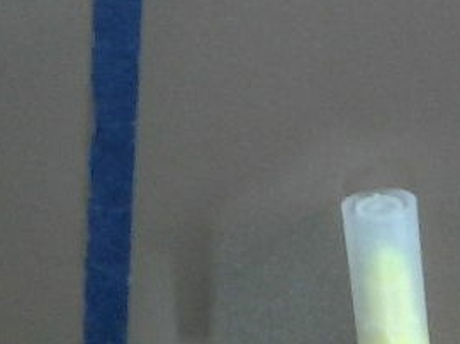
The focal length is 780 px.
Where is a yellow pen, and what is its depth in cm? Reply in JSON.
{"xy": [377, 217], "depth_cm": 16.8}
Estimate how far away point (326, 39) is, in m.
0.165
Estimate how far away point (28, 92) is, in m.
0.167
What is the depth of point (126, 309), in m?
0.178
